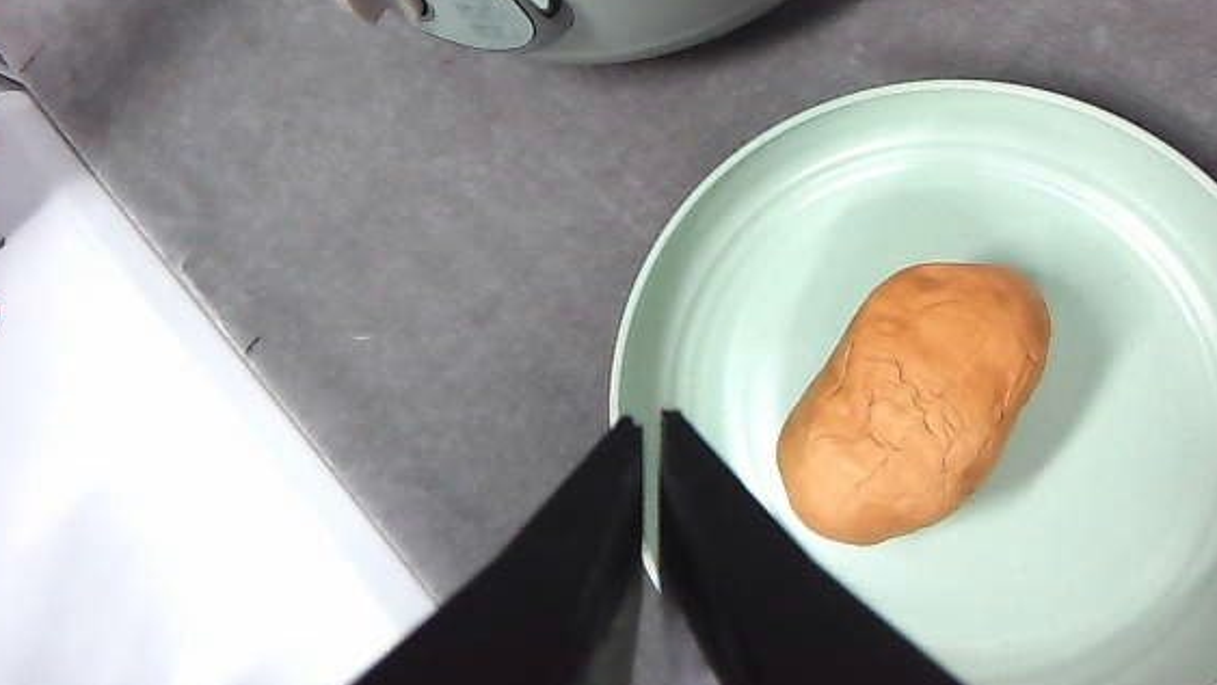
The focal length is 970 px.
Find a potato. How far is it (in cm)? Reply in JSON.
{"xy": [900, 426], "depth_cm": 25.6}
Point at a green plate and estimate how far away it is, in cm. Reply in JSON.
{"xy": [1131, 556], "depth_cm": 27.6}
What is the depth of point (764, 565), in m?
0.087
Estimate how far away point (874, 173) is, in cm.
32.7
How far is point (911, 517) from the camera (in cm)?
26.0
